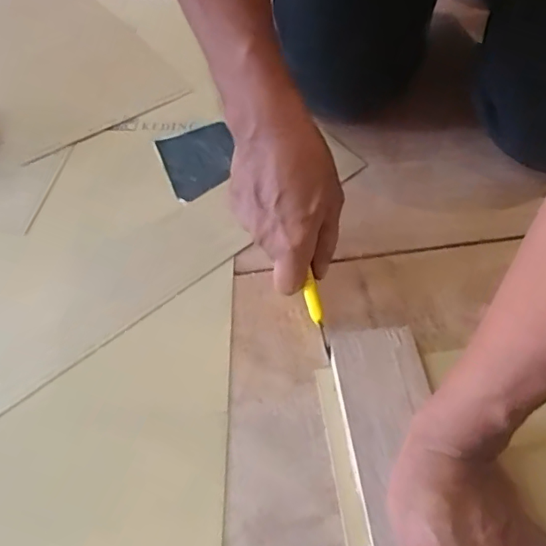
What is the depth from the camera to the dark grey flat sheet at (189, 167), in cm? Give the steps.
Edge pixels: (164, 169), (233, 143)
Actual span across the line of sight ≈ 7.5 cm
Span in the image = √((233 − 164)² + (169 − 143)²) = 74 px
Focal length ≈ 530 px
Distance from the camera = focal length × actual span ÷ span in the image = 530 × 7.5 ÷ 74 = 53.7 cm
